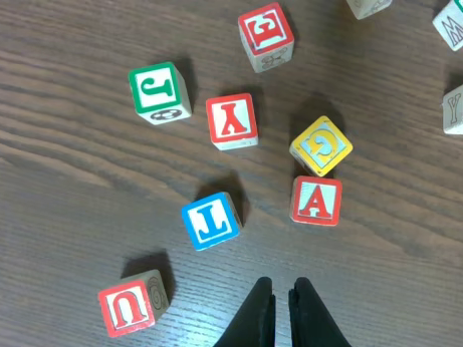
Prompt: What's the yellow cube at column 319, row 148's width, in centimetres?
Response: Somewhere near 3.2 cm.

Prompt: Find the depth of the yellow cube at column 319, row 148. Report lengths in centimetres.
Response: Roughly 21.4 cm.

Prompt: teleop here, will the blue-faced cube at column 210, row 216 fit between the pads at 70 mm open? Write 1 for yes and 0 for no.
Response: 1

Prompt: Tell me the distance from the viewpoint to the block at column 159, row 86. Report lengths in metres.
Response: It's roughly 0.213 m from the lens.

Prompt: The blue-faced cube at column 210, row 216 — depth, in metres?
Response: 0.209 m or so.

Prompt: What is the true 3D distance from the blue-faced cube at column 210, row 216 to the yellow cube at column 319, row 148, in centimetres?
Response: ~8.3 cm

